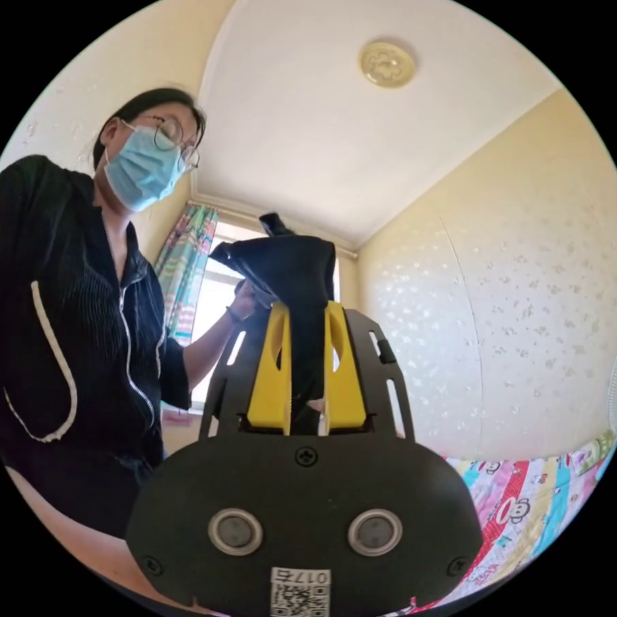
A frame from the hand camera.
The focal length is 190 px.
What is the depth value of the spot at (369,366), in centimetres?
7.7cm
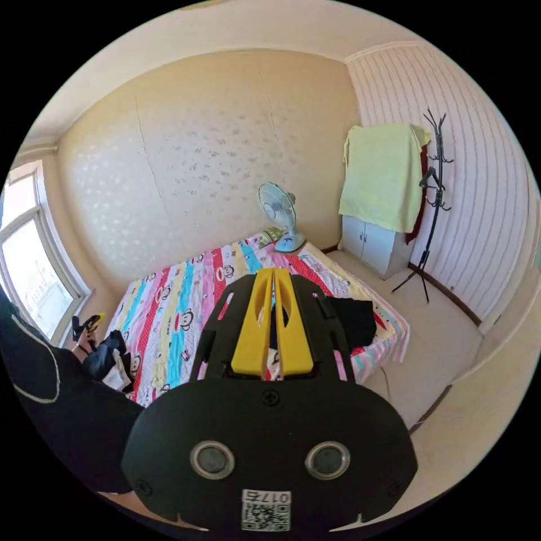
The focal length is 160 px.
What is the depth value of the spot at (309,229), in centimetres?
172.5cm
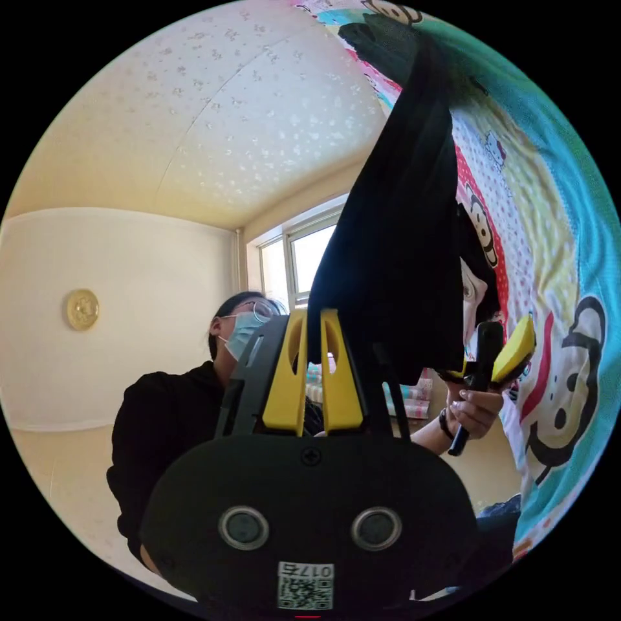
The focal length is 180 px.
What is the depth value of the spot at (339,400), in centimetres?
6.8cm
